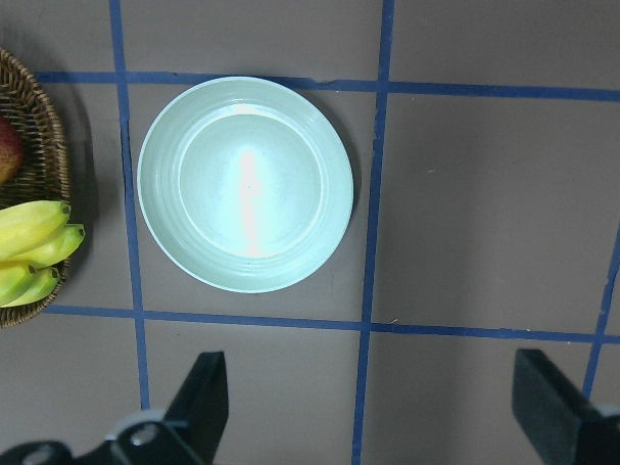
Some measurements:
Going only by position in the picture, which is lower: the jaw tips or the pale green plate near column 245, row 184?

the jaw tips

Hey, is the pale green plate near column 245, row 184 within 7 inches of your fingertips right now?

no

